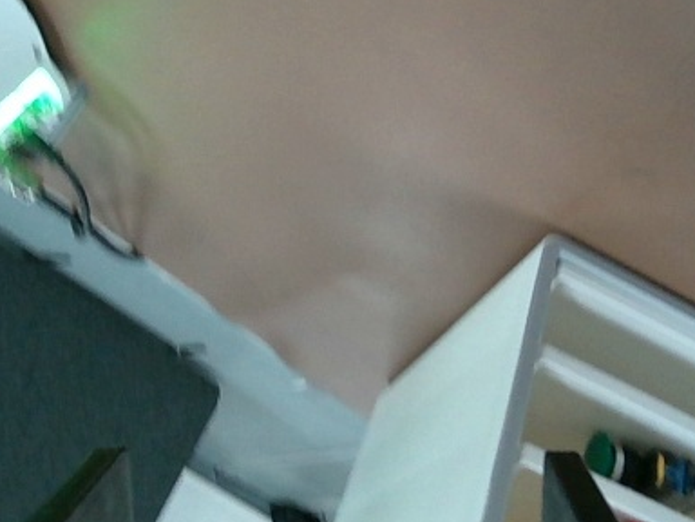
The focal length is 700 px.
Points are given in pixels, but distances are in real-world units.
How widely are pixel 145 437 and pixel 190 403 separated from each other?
0.230 m

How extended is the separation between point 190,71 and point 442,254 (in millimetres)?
233

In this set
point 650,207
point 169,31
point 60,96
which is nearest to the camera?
point 650,207

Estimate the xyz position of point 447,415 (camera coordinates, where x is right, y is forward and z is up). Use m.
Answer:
(0.072, 0.501, -0.109)

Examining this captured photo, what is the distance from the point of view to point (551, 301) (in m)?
0.485

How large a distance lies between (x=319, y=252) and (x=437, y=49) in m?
0.256

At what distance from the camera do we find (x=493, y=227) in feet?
1.652

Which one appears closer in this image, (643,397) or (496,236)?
(643,397)

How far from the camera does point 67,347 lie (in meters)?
2.778

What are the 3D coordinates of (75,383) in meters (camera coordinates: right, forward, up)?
(-1.037, 2.752, -0.463)

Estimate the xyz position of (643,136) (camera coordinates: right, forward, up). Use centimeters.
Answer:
(17.0, 39.2, 7.1)

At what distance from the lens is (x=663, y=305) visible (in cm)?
47.9

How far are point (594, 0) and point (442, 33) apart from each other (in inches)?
3.38

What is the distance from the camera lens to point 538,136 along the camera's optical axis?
42.1 cm

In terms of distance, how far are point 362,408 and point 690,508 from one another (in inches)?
16.85

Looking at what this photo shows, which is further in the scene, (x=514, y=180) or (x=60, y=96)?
(x=60, y=96)

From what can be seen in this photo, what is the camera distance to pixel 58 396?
2707 millimetres

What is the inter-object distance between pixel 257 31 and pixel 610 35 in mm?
214

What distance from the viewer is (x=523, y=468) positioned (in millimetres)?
404

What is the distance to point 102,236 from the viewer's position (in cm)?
73.7

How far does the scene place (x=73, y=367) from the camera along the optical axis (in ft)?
9.077

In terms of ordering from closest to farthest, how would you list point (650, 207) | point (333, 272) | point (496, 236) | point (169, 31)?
1. point (650, 207)
2. point (169, 31)
3. point (496, 236)
4. point (333, 272)

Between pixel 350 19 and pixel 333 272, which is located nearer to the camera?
pixel 350 19
